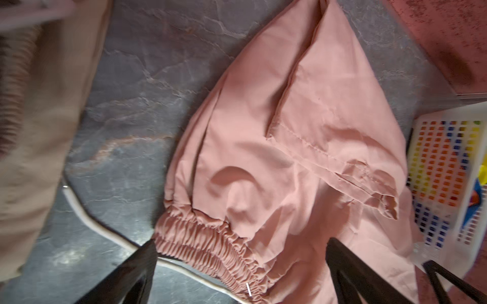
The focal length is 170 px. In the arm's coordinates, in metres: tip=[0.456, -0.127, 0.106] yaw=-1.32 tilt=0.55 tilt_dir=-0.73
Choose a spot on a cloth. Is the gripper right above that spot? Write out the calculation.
Cloth: pixel (288, 171)
Going straight down, the gripper lands at: (202, 194)
Offset right in the image: about 0.111 m
Offset up in the image: about 0.005 m
Image right, in the arm's axes = (cos(yaw), sin(yaw)) = (cos(-1.32), sin(-1.32)) = (0.248, -0.969)
Image up, in the arm's axes = (-sin(yaw), cos(yaw)) = (0.969, 0.248)
Move = offset right * image right + offset up * image up = 0.111 * (0.248, -0.969) + 0.005 * (0.969, 0.248) = (0.032, -0.106) m
New position = tip + move = (0.456, -0.127) + (0.032, -0.106) = (0.488, -0.233) m
Length of the move = sqrt(0.032^2 + (-0.106)^2) = 0.111 m
Lined up (within 0.02 m)? 0.111 >= 0.02, so no
